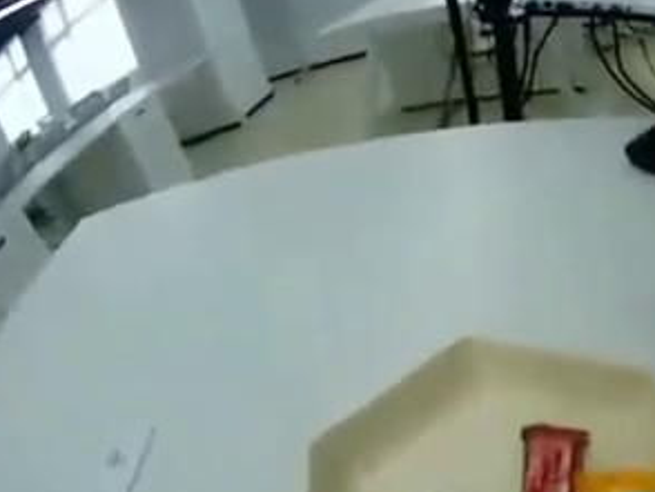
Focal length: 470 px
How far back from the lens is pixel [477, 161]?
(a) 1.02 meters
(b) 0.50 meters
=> (b) 0.50 meters
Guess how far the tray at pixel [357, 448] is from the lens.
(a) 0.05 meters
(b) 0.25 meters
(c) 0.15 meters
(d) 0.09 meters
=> (b) 0.25 meters
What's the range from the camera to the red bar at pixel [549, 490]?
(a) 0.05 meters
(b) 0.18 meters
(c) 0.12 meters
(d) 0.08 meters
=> (b) 0.18 meters
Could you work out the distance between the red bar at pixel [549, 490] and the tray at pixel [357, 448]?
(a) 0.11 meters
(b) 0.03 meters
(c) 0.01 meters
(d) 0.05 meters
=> (a) 0.11 meters
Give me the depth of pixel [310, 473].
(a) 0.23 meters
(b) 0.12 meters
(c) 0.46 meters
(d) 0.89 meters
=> (a) 0.23 meters
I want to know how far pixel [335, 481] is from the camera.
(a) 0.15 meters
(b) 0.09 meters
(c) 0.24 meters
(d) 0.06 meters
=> (c) 0.24 meters
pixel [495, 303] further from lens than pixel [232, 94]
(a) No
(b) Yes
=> (a) No
